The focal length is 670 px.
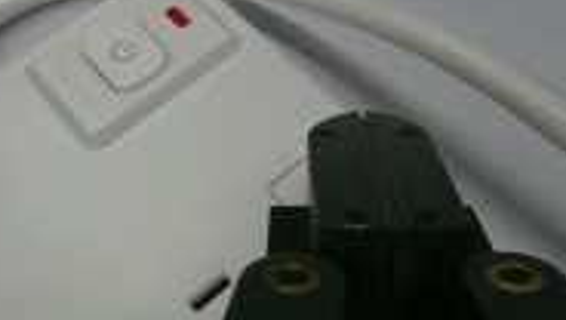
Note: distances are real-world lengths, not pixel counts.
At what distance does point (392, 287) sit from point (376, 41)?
10.2 cm

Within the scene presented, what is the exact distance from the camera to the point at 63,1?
186 millimetres

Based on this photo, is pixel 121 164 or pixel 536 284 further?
pixel 121 164

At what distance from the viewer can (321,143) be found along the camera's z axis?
4.20 inches

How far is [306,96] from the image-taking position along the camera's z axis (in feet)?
0.440

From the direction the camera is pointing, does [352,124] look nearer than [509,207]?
Yes

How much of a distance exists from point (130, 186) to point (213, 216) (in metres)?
0.018

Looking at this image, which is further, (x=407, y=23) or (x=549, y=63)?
(x=549, y=63)

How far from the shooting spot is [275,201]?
12.2 centimetres

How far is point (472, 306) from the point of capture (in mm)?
71

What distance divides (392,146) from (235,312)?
41 millimetres

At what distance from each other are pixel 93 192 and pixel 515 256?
8.1cm

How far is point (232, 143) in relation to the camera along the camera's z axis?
130 millimetres

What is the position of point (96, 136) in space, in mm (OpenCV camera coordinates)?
(-36, -5, 132)

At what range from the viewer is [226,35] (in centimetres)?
14.1

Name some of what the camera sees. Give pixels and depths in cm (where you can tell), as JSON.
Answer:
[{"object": "lit red lamp", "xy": [179, 16], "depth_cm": 14.4}, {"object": "power strip", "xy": [10, 220], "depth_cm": 12.7}, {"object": "square power button", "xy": [124, 53], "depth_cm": 14.0}, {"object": "cable", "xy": [515, 106]}]

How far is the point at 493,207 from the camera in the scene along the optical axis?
14.7 cm

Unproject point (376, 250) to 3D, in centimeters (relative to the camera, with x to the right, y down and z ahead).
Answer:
(1.1, 1.1, 8.0)
